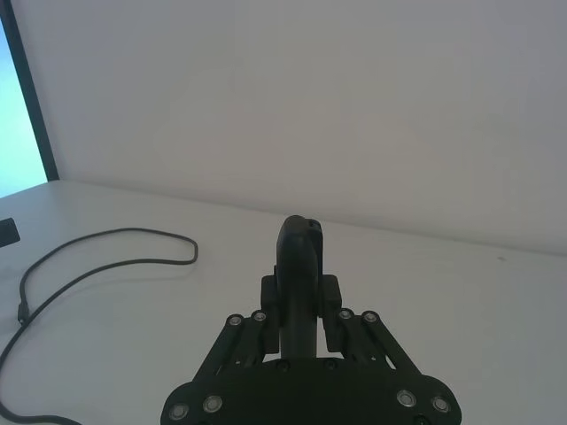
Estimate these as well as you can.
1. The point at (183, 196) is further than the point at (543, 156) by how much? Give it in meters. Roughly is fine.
0.22
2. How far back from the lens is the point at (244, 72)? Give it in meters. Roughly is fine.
0.54
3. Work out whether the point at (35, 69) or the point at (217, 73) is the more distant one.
point at (35, 69)
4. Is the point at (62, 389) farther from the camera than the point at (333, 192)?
no
